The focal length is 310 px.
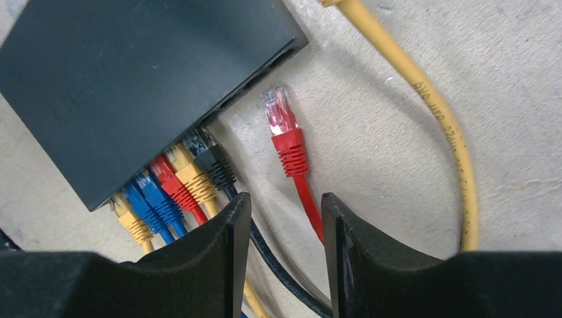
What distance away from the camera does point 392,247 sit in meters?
0.080

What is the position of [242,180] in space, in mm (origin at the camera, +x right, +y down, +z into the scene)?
(-22, 12, 174)

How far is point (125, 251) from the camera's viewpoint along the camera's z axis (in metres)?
0.223

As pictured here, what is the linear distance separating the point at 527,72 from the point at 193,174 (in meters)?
0.156

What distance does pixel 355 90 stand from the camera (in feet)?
0.463

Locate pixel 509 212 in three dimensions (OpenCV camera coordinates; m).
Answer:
(0.103, 0.024, 0.133)

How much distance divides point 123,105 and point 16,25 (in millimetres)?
75

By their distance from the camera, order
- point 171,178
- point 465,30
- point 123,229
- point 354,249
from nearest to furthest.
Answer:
1. point 354,249
2. point 465,30
3. point 171,178
4. point 123,229

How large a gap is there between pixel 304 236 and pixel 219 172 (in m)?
0.058

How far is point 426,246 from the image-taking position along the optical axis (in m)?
0.150

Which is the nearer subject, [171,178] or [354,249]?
[354,249]

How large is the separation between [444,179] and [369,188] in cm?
3.4

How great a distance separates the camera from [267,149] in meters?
0.164

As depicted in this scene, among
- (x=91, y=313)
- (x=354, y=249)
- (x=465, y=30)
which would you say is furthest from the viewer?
(x=465, y=30)

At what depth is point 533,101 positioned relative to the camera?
12.0 centimetres

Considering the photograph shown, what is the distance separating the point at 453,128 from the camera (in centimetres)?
12.0

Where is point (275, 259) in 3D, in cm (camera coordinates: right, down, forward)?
(-0.3, 5.6, 17.2)

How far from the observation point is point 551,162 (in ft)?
0.404

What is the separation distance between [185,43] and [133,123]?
0.166 feet

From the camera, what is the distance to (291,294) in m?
0.185

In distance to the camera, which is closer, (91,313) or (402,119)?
(91,313)

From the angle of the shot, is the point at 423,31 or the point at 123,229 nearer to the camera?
the point at 423,31

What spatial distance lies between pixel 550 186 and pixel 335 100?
99 mm
